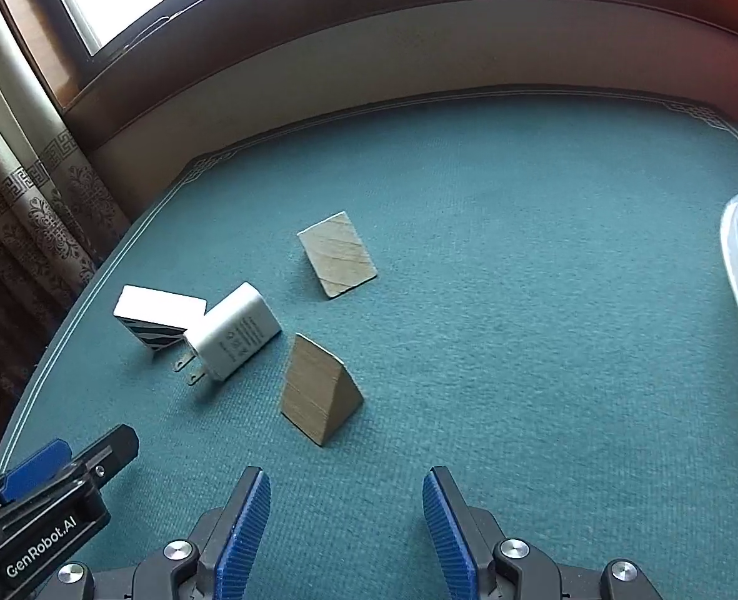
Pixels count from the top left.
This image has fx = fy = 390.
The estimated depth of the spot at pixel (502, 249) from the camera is 20 cm.
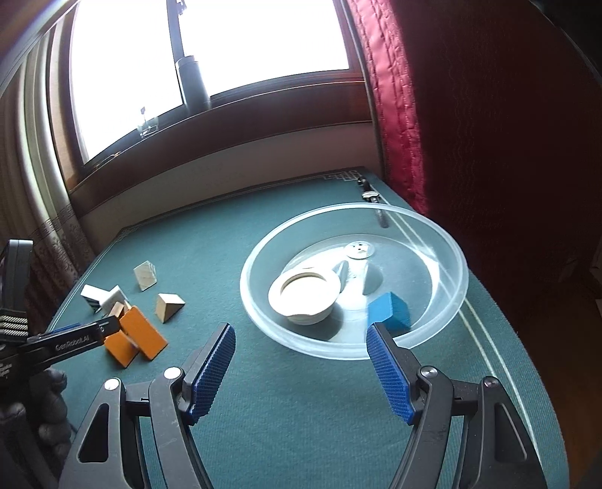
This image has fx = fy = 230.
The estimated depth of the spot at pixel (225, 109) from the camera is 44 cm.
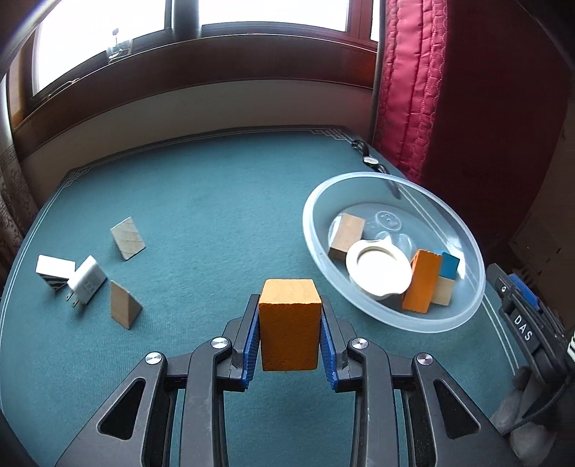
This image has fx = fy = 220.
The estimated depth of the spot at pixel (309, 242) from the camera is 20 cm.
